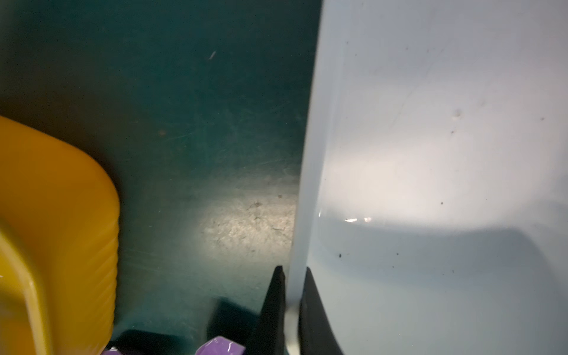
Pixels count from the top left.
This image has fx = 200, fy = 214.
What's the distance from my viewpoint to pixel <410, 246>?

~0.134 m

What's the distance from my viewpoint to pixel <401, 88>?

~0.105 m

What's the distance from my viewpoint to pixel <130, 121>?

~0.129 m

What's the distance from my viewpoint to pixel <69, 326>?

~0.121 m

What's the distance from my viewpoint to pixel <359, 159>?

~0.120 m

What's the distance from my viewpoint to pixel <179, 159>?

~0.135 m

